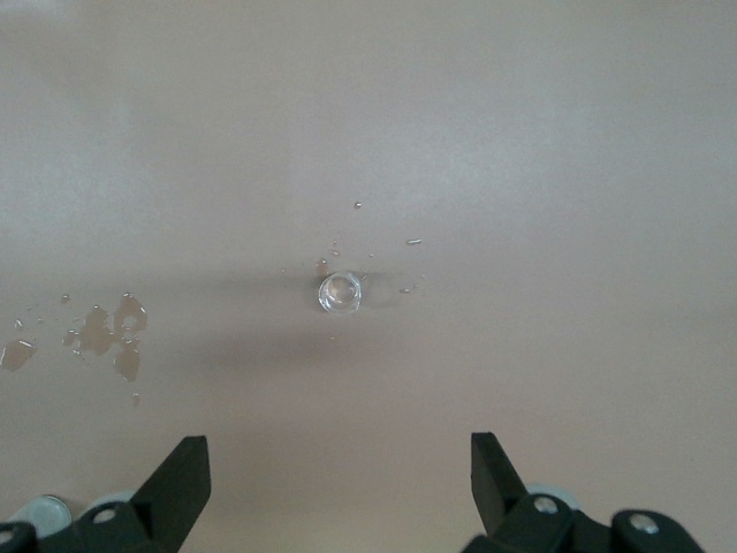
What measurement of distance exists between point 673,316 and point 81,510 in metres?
0.894

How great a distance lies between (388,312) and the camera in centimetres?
60.8

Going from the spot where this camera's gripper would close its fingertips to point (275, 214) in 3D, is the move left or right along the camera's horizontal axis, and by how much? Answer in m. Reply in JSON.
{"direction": "left", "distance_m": 0.115}

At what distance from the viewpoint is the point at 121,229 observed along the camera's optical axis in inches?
23.40

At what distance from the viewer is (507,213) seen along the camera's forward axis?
0.587 meters

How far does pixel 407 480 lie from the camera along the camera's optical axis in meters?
0.644

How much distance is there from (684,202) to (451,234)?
12.18 inches

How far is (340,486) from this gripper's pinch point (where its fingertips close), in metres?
0.541

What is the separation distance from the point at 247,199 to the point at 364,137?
0.174 metres

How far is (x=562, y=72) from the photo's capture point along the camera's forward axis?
0.561m

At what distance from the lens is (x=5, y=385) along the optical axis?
627 mm

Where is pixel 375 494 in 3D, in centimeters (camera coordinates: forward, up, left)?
(64.7, -31.6, -0.7)

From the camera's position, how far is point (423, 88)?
566mm

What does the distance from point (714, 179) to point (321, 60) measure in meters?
0.532

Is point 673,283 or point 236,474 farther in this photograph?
point 236,474

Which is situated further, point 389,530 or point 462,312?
point 389,530

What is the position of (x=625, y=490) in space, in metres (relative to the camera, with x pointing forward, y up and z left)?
(0.643, -0.309, -0.372)

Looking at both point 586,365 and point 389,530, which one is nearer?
point 586,365

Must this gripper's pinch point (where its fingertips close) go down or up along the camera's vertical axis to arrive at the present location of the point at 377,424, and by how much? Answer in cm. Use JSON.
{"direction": "down", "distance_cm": 14.8}

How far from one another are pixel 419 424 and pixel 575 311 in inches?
10.47

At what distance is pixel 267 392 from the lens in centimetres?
62.6

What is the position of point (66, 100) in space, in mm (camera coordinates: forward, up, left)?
(570, 229, 394)

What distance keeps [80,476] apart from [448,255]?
0.621 meters

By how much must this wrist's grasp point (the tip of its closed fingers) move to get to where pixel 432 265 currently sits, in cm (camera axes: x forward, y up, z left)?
(43.5, 7.7, -9.3)

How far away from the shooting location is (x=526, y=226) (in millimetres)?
590
